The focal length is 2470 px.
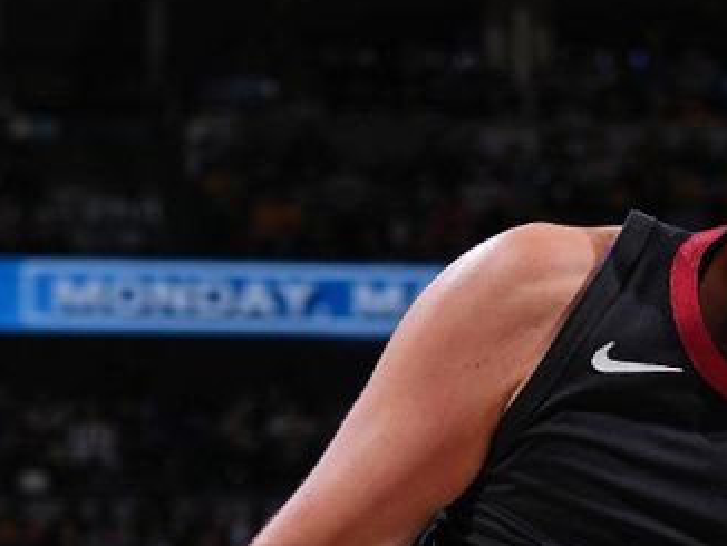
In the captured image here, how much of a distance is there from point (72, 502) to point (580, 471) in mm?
18830

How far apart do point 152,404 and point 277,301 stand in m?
1.98

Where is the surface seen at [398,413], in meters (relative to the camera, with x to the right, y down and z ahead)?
(0.05, 0.21, 3.65)

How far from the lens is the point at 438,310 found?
367cm

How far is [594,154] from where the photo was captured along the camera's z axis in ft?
82.4

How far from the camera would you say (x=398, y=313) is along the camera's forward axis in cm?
2227

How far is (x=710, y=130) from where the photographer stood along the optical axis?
25.2m

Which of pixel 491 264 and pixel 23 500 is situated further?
pixel 23 500

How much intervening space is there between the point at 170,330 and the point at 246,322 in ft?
2.28

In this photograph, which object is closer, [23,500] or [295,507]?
[295,507]

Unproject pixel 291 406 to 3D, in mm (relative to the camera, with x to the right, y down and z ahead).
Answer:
(-681, 1263, 23345)

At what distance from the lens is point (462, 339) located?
3654mm

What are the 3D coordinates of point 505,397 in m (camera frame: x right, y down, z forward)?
(0.21, 0.19, 3.68)

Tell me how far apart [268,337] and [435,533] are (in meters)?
20.6

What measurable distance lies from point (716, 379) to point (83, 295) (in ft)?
63.0

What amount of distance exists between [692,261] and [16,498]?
19.0 meters

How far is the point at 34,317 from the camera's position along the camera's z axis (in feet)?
73.9

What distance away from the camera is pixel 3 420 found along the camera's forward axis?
23136mm

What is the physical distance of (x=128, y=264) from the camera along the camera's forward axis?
2263 cm

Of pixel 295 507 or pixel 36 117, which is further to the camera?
pixel 36 117

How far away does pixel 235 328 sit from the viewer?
22.7 meters
